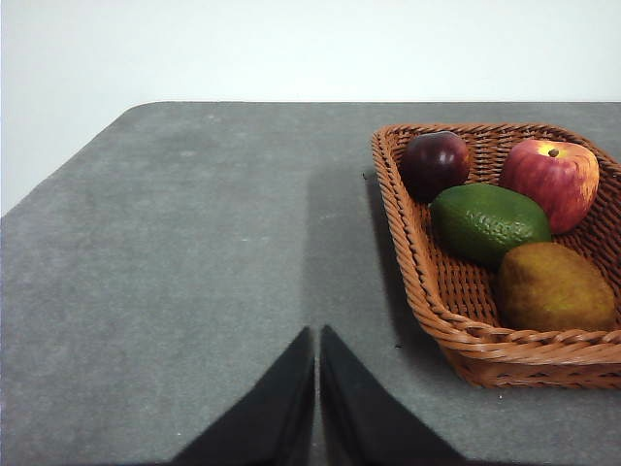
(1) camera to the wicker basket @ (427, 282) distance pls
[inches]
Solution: 9.0
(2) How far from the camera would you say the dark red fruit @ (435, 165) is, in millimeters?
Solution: 374
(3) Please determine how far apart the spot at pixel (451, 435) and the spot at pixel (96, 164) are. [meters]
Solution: 0.456
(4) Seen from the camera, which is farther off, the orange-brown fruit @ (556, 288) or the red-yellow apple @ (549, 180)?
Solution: red-yellow apple
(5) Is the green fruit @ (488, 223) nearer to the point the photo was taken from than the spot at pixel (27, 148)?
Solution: Yes.
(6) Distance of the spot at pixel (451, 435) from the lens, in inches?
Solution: 8.9
